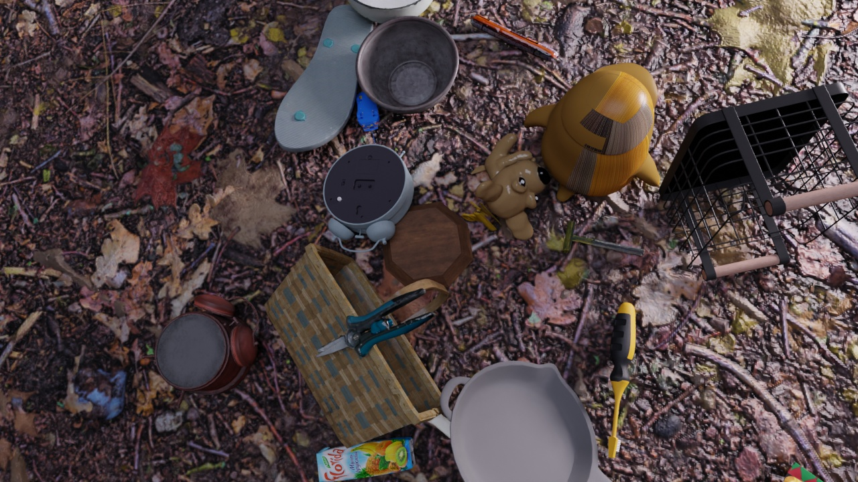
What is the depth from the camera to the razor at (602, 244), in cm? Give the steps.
Edge pixels: (563, 243), (643, 249)
Real size across the view ≈ 10.8 cm
Apparent size = sqrt((643 - 563)^2 + (249 - 243)^2) = 80 px
Focal length ≈ 620 px
Depth = focal length * real size / apparent size = 620 * 10.8 / 80 = 83.7 cm
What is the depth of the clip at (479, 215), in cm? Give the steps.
Edge pixels: (461, 214), (497, 230)
Real size across the view ≈ 5.4 cm
Apparent size = sqrt((497 - 461)^2 + (230 - 214)^2) = 39 px
Depth = focal length * real size / apparent size = 620 * 5.4 / 39 = 85.8 cm
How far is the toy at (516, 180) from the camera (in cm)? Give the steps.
Edge pixels: (472, 171), (532, 235)
Real size across the view ≈ 11.9 cm
Apparent size = sqrt((532 - 472)^2 + (235 - 171)^2) = 88 px
Depth = focal length * real size / apparent size = 620 * 11.9 / 88 = 83.8 cm
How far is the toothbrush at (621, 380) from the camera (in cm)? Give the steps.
Edge pixels: (622, 302), (618, 451)
Real size across the view ≈ 19.0 cm
Apparent size = sqrt((622 - 618)^2 + (451 - 302)^2) = 149 px
Depth = focal length * real size / apparent size = 620 * 19.0 / 149 = 79.1 cm
